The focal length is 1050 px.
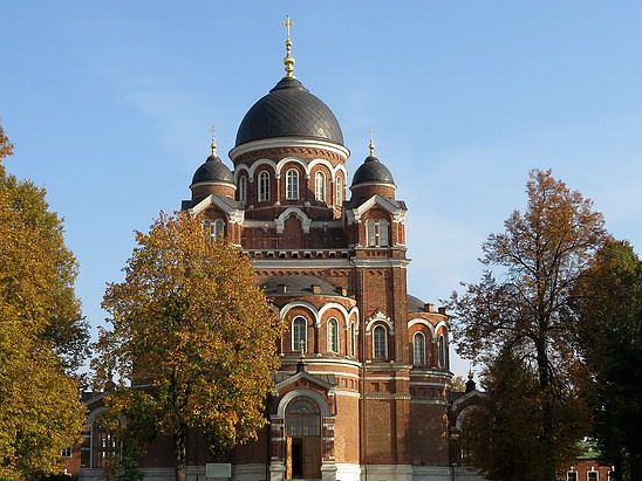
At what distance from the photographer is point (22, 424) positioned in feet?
86.9

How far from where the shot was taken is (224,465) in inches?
1445

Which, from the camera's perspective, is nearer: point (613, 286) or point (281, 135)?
point (613, 286)

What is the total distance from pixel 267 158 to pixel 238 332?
651 inches

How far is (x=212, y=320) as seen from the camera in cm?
4230

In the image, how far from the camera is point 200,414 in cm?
4053

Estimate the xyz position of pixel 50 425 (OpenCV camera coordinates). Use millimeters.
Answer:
(-7758, 5320, 29867)

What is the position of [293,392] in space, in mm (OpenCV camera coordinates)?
(-1280, 7062, 48591)

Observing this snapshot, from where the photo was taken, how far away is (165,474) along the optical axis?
51818mm

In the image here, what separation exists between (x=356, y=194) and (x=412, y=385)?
10368 millimetres

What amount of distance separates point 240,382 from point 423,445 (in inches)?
598

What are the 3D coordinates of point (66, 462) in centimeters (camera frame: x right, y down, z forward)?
(-1680, 1468, 6859)

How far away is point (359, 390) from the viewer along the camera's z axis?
5177cm

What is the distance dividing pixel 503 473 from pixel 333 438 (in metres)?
10.9

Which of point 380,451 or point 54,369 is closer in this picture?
point 54,369

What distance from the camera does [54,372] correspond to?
107 feet

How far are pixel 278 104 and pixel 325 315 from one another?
528 inches

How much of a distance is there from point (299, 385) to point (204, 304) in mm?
8543

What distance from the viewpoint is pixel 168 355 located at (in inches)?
1608

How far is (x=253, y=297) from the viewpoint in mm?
43203

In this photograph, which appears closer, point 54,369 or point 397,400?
point 54,369
